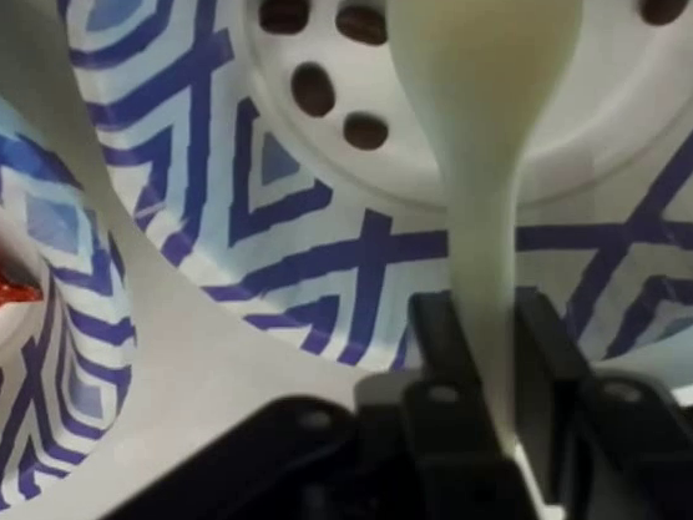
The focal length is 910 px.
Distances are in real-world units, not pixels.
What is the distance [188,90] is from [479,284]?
66mm

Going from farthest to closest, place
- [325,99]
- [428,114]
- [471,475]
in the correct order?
[325,99], [428,114], [471,475]

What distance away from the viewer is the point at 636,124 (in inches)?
7.86

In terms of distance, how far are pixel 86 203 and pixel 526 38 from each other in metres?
0.089

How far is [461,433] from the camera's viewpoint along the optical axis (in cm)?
11.8

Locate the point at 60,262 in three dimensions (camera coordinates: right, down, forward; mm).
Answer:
(-56, 0, 176)

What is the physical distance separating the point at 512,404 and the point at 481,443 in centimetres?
5.2

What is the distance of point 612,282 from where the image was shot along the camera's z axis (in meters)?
0.205

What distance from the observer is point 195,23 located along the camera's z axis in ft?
0.555

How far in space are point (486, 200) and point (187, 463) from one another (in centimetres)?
7.8

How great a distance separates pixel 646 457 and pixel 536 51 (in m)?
0.085

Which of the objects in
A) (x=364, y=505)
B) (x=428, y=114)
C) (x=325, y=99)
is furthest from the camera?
(x=325, y=99)

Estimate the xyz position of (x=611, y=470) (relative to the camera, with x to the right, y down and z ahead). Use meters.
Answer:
(0.032, 0.026, 0.113)

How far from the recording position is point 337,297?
0.664 feet

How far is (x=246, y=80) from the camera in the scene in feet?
0.620

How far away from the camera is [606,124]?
0.200 meters

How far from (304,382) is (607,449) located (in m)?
0.144

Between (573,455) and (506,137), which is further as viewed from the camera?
(506,137)

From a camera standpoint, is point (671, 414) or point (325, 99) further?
point (325, 99)

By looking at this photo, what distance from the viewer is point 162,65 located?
166mm

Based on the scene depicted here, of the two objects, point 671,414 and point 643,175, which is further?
point 643,175

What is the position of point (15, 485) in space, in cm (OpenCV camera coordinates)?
(-8.2, 5.6, 22.5)

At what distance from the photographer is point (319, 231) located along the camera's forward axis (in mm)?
205
